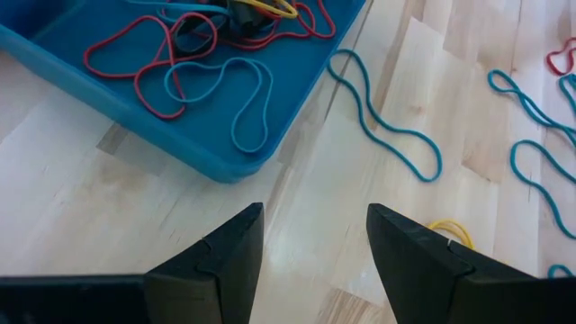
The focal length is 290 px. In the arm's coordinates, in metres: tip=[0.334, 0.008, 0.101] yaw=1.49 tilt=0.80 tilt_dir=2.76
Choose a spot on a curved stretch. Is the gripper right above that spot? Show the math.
Curved stretch: pixel (425, 179)
Going straight down, the gripper lands at: (262, 248)
Error right in the picture: about 0.138 m
Error up in the picture: about 0.061 m
Picture right, in the arm's axes = (cos(yaw), sin(yaw)) = (cos(1.49), sin(1.49)) = (0.081, 0.997)
Picture up, in the arm's axes = (-sin(yaw), cos(yaw)) = (-0.997, 0.081)
Move = error right * picture right + error up * picture up = 0.138 * (0.081, 0.997) + 0.061 * (-0.997, 0.081) = (-0.050, 0.143) m
New position = tip + move = (0.334, 0.008) + (-0.050, 0.143) = (0.284, 0.151) m
Distance to move = sqrt((-0.050)^2 + 0.143^2) = 0.151 m
Lined up (within 0.02 m)? 0.151 >= 0.02, so no
